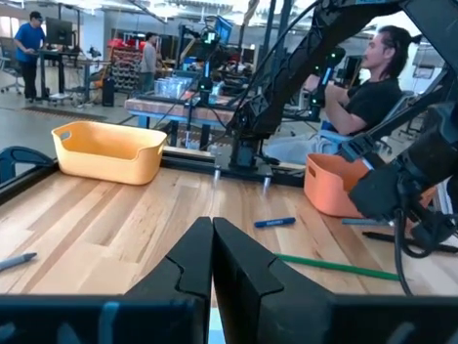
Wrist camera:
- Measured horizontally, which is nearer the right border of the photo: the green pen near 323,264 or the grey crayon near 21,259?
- The green pen.
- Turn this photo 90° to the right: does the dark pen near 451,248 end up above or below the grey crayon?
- Below.
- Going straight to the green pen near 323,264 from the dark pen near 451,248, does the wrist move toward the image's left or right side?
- Left.
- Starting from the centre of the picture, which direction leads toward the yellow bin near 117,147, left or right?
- Left.
